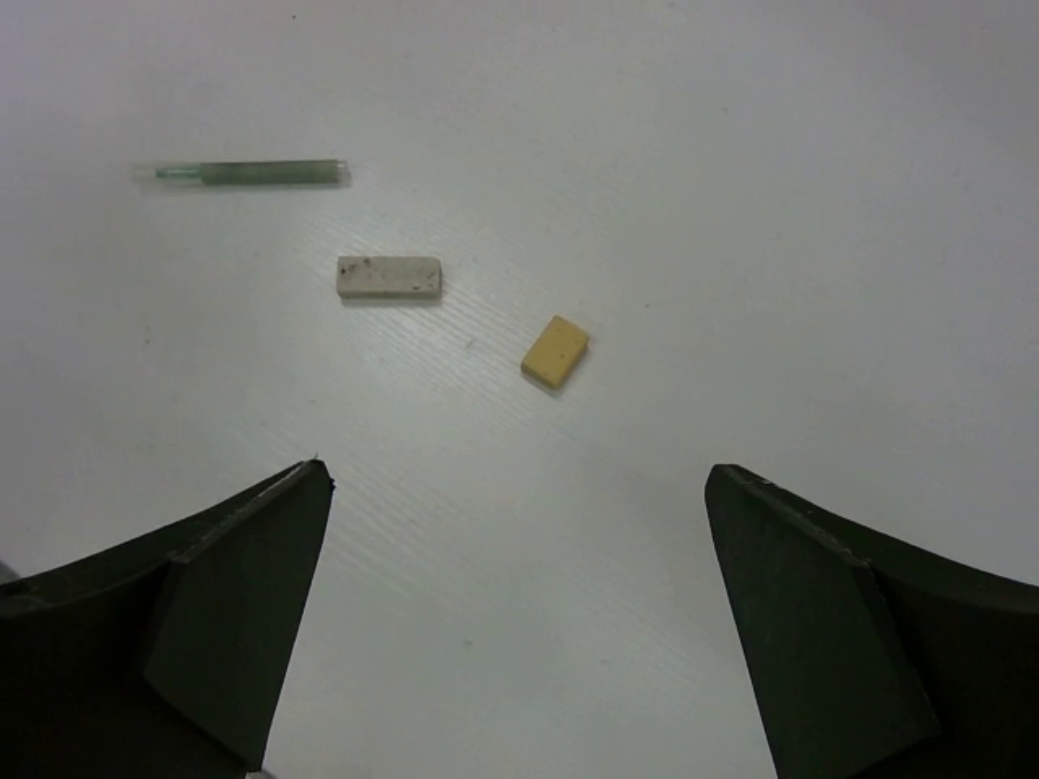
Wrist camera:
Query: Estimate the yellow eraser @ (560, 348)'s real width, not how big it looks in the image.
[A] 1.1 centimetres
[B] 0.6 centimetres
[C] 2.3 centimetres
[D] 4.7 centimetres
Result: [C]
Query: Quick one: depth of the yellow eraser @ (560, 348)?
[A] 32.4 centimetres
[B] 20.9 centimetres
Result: [A]
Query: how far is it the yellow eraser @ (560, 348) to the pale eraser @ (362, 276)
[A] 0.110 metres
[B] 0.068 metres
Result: [A]
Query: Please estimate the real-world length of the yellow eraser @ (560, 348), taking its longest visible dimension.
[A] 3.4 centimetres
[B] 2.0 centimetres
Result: [A]
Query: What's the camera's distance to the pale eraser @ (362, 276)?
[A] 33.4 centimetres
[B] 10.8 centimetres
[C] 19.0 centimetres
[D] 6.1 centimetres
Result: [A]
